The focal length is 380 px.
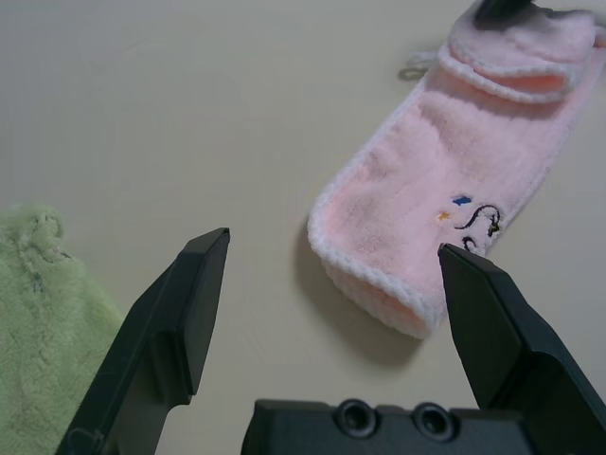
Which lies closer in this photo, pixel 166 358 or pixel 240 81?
pixel 166 358

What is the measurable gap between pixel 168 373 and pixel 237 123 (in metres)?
0.23

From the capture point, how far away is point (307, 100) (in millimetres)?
294

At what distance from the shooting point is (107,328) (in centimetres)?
21.6

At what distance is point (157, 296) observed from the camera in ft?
0.28

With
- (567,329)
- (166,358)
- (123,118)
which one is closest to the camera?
(166,358)

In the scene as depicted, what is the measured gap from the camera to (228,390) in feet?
0.68

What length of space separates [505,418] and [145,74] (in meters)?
0.35

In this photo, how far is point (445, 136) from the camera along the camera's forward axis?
0.26 m

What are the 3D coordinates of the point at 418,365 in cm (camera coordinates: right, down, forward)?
(6.4, 7.6, 21.0)

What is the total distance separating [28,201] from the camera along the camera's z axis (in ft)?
0.88

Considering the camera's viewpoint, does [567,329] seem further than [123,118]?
No

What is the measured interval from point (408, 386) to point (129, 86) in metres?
0.31

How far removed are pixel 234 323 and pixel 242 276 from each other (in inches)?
1.16

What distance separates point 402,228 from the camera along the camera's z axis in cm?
21.7

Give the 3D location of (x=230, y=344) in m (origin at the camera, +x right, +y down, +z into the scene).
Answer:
(-0.042, 0.066, 0.217)

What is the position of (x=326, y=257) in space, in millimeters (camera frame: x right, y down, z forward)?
(13, 15, 211)

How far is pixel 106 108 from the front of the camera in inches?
11.94

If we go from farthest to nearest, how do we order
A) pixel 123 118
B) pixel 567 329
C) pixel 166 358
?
pixel 123 118
pixel 567 329
pixel 166 358

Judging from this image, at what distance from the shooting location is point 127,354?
0.07 meters

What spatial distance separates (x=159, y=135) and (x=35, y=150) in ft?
0.32

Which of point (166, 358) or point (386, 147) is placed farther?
point (386, 147)

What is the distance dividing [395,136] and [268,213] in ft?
0.34
